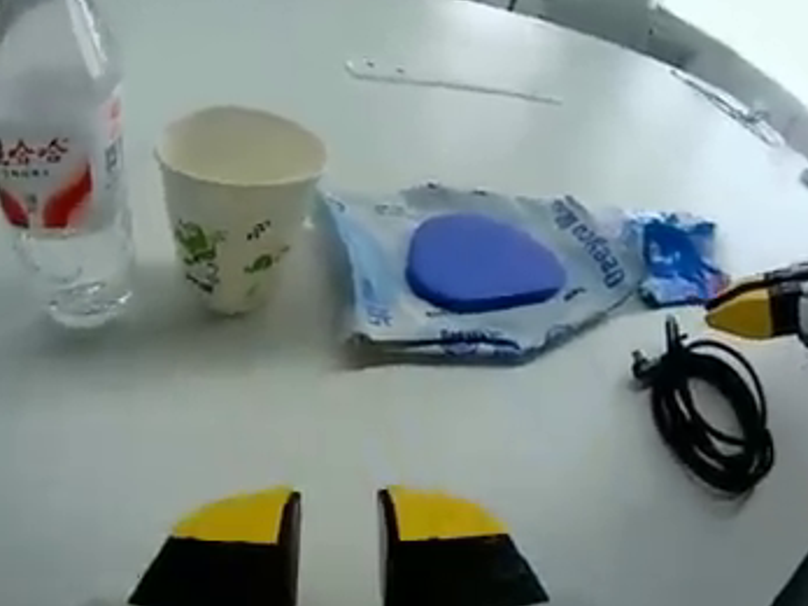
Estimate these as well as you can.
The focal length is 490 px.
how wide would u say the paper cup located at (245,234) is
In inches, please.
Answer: It measures about 2.4 in.
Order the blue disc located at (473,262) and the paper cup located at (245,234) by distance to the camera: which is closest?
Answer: The paper cup sits closer.
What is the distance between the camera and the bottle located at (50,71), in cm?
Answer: The camera is 13.0 cm from the bottle located at (50,71).
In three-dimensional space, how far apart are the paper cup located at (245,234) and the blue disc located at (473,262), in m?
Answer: 0.143 m or so.
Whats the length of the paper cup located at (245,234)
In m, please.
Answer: It's 0.087 m long.
